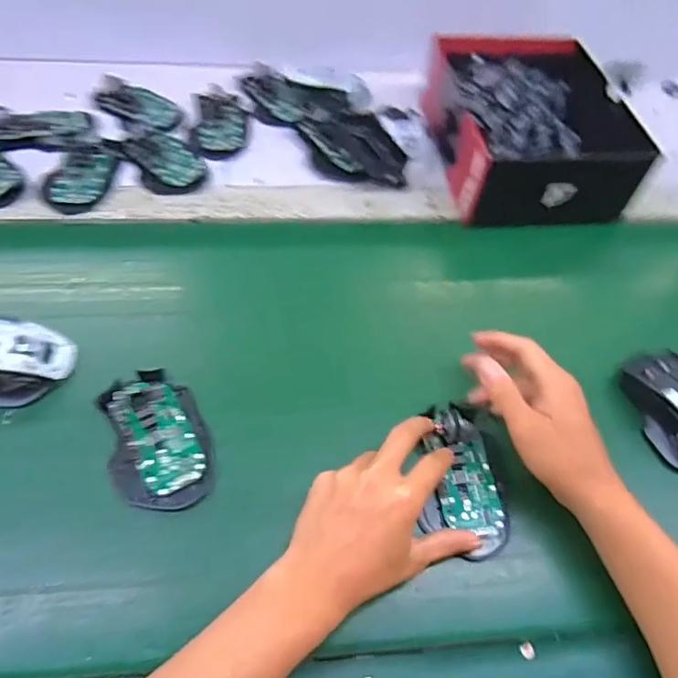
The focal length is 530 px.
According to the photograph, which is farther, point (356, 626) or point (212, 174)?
point (212, 174)

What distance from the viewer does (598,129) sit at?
2.158 feet

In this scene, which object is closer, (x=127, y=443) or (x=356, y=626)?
(x=356, y=626)

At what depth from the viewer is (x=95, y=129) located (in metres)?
0.61

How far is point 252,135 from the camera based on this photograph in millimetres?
638

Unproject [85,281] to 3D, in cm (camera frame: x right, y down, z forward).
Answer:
(-23.6, -5.3, 49.6)

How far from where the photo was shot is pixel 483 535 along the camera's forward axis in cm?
39.2

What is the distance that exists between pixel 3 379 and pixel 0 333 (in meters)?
0.04

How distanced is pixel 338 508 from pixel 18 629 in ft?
0.72

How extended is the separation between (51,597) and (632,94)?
0.92 meters

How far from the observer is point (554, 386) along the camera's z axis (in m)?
0.39

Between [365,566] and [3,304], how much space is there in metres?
0.38

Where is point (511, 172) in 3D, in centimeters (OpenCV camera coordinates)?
(19.4, -18.8, 60.0)

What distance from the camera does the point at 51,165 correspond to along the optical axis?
0.58 meters

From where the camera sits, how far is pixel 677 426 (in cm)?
43.3

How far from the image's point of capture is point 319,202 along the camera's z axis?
23.18 inches

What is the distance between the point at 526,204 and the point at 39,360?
1.710 feet

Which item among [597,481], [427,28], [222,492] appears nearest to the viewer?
[597,481]

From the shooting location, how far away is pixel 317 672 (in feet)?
1.11

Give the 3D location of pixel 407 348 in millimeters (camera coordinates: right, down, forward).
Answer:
(86, 12, 675)

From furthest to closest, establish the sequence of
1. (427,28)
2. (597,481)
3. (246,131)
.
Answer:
(427,28), (246,131), (597,481)

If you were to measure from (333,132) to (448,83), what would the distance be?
0.507ft

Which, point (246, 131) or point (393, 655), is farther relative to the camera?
point (246, 131)
